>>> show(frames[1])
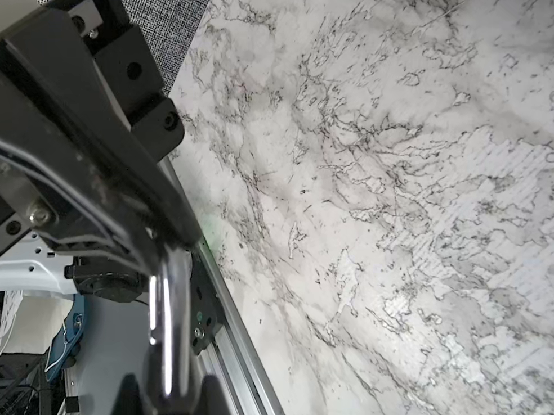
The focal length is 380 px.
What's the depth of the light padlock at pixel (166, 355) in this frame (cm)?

Roughly 7.2 centimetres

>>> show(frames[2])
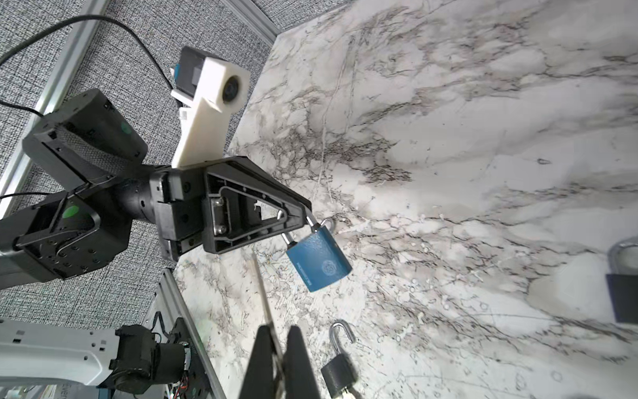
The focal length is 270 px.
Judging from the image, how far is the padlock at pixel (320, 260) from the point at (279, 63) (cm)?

Roughly 62.1 centimetres

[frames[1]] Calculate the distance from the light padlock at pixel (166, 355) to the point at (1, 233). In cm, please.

Roughly 10.0 centimetres

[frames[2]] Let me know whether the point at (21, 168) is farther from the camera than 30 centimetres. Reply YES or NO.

YES

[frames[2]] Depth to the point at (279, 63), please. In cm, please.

Roughly 67.4 centimetres

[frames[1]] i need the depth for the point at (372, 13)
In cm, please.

Roughly 33.5 centimetres

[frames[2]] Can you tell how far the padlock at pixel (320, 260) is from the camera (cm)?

Roughly 18.6 centimetres

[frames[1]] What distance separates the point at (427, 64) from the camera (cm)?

Roughly 29.6 centimetres

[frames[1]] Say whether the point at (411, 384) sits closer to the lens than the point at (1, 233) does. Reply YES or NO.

NO

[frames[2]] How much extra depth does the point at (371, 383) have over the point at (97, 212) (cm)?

Roughly 6.5 centimetres

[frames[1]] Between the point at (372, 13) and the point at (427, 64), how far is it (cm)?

Roughly 7.3 centimetres

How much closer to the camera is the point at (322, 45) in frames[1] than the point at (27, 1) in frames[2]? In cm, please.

7.4 centimetres

